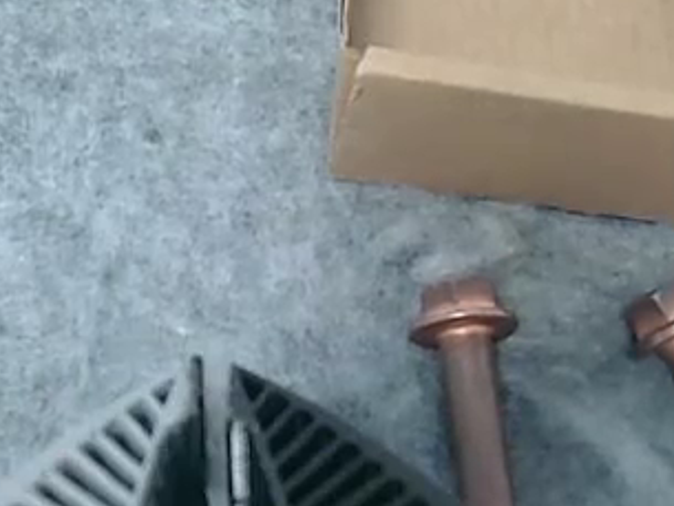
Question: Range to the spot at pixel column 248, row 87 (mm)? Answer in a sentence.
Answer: Relative to the camera, the spot at pixel column 248, row 87 sits at a depth of 217 mm.

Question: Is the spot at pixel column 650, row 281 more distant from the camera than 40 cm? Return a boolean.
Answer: false

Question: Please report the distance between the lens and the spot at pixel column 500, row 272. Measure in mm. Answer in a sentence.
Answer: Measured from the camera, the spot at pixel column 500, row 272 is 202 mm away.

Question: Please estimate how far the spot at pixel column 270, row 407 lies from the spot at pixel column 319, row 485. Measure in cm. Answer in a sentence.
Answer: The distance from the spot at pixel column 270, row 407 to the spot at pixel column 319, row 485 is 1.7 cm.

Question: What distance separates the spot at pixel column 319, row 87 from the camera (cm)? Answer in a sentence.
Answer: The camera sees the spot at pixel column 319, row 87 at a depth of 21.9 cm.

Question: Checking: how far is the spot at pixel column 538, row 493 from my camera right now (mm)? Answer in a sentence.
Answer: The camera sees the spot at pixel column 538, row 493 at a depth of 182 mm.

